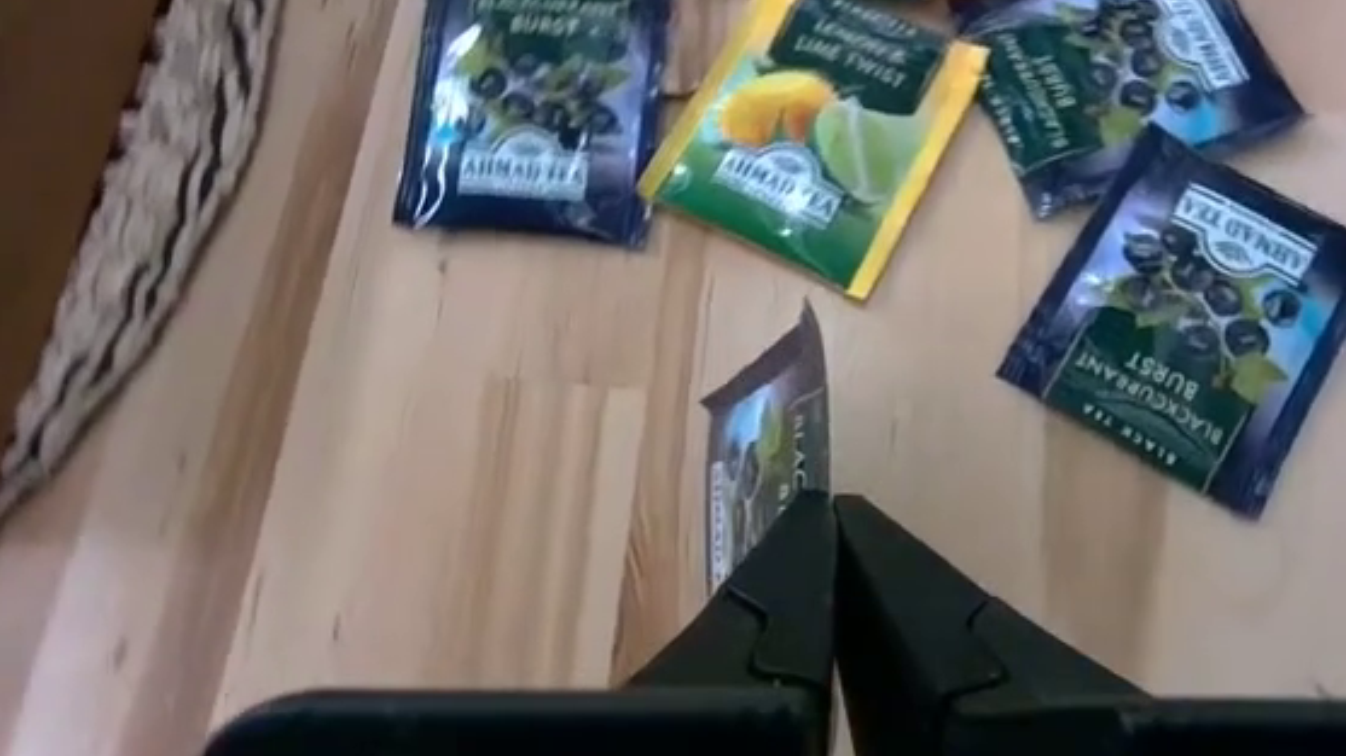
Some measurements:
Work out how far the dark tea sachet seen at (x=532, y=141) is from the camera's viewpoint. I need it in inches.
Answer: 7.8 in.
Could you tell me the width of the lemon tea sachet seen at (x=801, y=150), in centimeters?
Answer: 6.4 cm.
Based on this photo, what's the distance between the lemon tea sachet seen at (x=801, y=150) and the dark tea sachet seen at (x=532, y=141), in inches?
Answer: 2.7 in.
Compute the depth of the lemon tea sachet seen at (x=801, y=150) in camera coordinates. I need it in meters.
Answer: 0.200 m.
